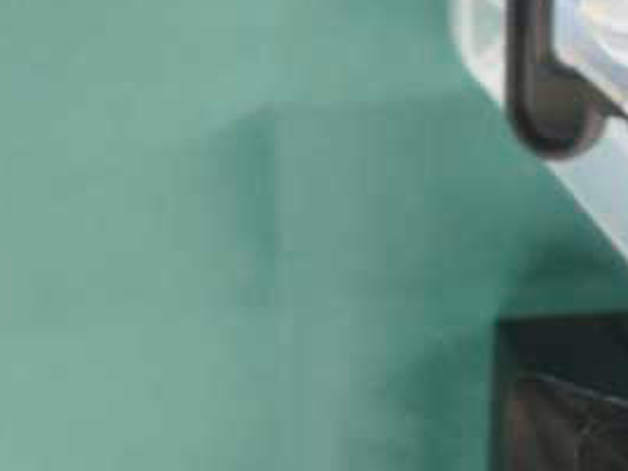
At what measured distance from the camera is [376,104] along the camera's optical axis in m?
0.404

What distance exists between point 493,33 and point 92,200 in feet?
0.371

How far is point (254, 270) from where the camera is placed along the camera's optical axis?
41.4cm

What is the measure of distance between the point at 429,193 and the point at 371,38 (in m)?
0.047

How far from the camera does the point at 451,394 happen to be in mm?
439

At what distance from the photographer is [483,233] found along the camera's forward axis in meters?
0.423

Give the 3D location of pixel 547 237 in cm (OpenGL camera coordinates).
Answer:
(6.6, -0.1, -42.7)

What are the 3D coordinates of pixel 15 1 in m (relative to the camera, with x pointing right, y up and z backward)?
(-0.075, 0.059, -0.376)

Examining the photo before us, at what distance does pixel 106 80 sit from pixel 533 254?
130mm

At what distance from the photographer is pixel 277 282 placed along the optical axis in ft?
1.367

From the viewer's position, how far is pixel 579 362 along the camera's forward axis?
0.418 metres

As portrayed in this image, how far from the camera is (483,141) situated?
0.413 meters

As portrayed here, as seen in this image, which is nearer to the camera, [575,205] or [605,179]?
[605,179]

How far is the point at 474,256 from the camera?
425 millimetres

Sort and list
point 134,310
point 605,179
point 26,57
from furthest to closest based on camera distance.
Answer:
point 134,310, point 26,57, point 605,179

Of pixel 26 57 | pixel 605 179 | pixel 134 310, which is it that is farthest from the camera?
pixel 134 310

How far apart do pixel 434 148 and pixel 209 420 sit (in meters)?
0.100

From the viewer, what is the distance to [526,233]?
0.425 metres

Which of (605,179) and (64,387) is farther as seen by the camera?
(64,387)

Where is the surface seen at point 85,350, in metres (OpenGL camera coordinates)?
(-0.064, -0.032, -0.413)

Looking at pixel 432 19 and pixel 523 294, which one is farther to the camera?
pixel 523 294

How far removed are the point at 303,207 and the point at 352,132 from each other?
0.080 feet

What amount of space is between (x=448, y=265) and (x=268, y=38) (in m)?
0.084
